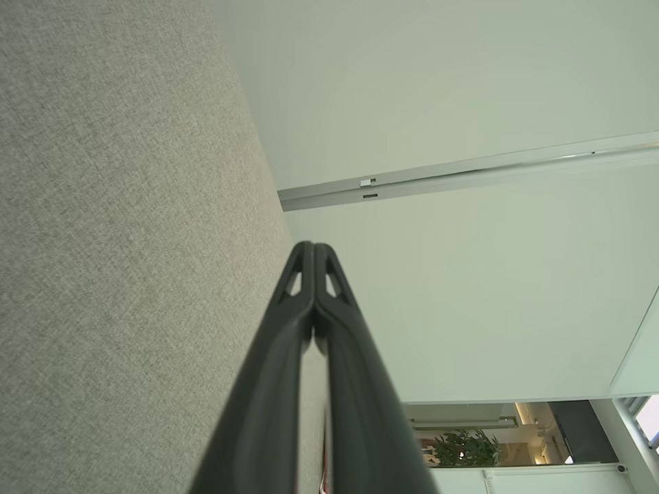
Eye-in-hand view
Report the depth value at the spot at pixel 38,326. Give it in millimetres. 117
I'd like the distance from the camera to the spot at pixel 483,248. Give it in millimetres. 812
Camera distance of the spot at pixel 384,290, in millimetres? 908
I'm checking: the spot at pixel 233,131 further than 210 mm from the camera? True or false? true
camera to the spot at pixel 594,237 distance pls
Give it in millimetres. 787
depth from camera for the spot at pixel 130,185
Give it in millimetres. 165
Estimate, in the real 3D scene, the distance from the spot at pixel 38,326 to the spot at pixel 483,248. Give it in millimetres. 842
